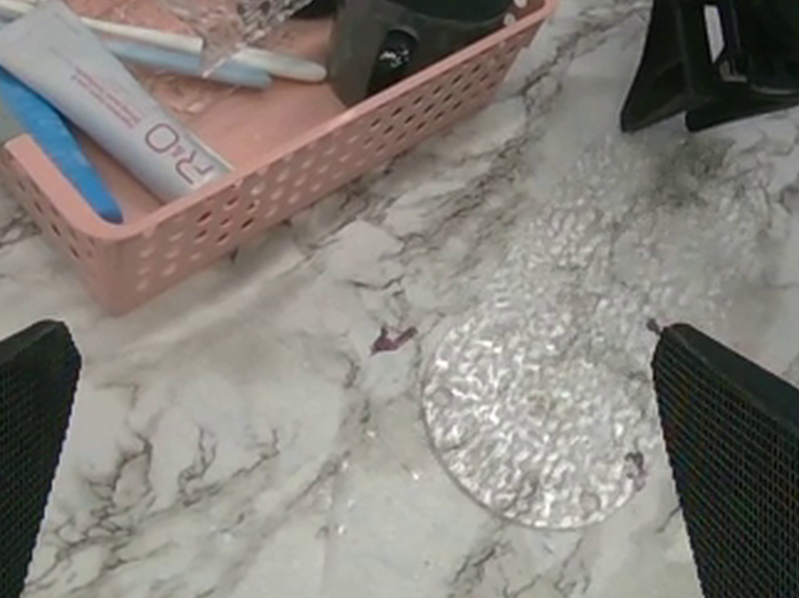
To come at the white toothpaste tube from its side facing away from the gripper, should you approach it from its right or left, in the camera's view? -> left
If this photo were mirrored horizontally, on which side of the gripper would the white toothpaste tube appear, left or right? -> right
